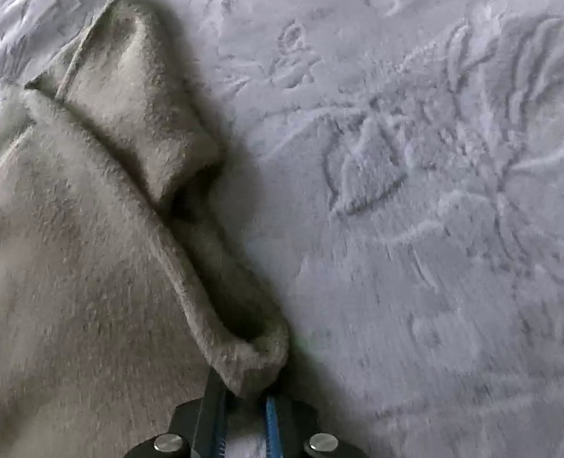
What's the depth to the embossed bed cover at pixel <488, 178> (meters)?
0.086
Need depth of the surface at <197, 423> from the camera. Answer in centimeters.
8.1
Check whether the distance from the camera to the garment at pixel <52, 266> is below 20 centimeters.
Yes
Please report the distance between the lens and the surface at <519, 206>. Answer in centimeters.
8.1
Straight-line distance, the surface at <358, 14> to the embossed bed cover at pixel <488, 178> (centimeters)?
7.3
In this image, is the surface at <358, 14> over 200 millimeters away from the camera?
No
